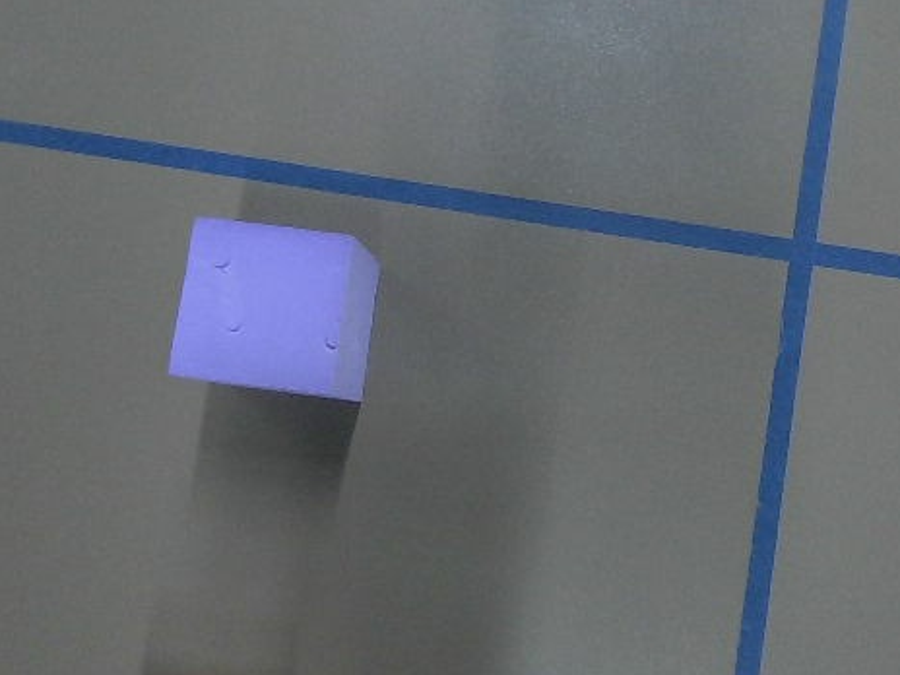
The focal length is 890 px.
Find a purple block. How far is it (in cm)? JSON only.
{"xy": [276, 301], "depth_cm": 33.1}
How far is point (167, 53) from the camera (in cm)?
40.9
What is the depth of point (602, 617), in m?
0.372
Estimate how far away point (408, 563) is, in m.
0.377
